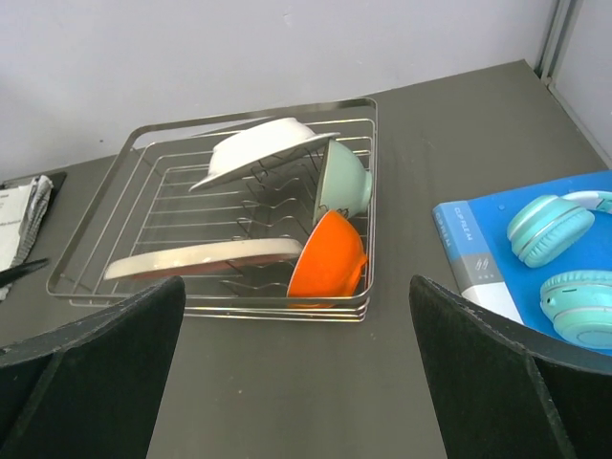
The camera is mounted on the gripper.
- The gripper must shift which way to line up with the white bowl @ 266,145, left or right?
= left
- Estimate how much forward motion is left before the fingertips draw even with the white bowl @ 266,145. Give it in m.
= 0.262
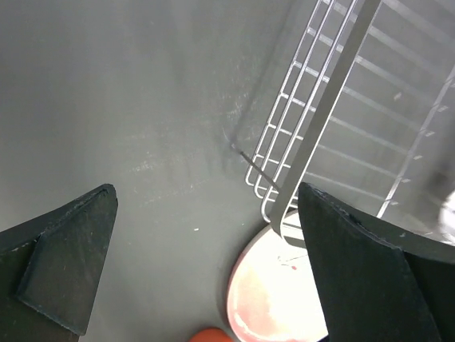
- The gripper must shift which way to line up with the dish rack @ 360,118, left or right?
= right
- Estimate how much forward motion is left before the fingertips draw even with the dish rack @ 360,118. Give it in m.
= 0.174
